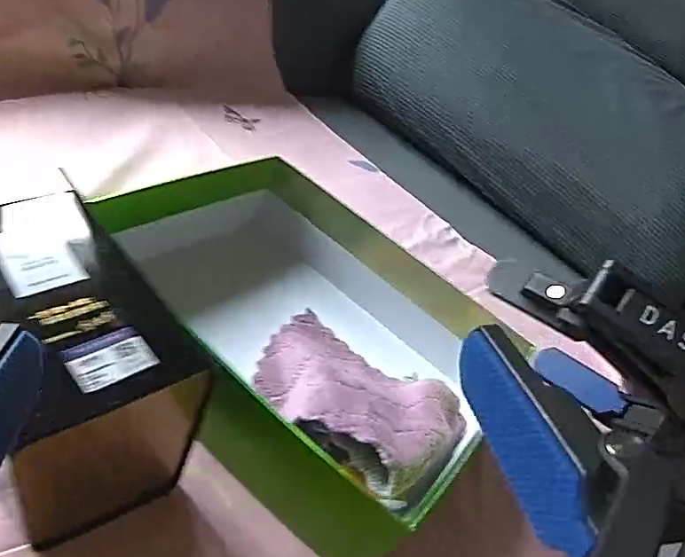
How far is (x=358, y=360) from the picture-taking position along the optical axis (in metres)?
0.406

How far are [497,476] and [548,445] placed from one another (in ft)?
1.061

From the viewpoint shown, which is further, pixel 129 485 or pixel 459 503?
pixel 459 503

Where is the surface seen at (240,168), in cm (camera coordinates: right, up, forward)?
(-8.1, 8.7, 42.2)

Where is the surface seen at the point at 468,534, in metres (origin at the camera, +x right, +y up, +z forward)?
(0.088, -0.171, 0.327)

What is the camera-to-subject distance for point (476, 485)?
362 mm

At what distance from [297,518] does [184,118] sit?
0.471m

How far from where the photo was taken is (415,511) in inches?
11.68

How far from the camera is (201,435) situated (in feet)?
1.000

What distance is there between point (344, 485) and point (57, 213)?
0.185 m

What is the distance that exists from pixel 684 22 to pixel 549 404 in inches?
37.59

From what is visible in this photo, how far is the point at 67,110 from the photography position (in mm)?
502

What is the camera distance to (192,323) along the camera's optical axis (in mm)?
372

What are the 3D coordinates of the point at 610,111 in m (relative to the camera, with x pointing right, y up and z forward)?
(0.406, 0.226, 0.713)

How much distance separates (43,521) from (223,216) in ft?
0.979

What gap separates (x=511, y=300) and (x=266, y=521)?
181 mm

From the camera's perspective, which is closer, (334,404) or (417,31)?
(334,404)

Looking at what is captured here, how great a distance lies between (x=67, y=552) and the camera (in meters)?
0.225

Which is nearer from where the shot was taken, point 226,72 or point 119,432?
point 119,432

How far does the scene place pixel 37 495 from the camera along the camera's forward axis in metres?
0.176

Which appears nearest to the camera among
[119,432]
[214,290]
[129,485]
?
[119,432]

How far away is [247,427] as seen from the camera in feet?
0.894

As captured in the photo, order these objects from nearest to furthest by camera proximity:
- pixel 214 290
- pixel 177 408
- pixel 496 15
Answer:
pixel 177 408, pixel 214 290, pixel 496 15
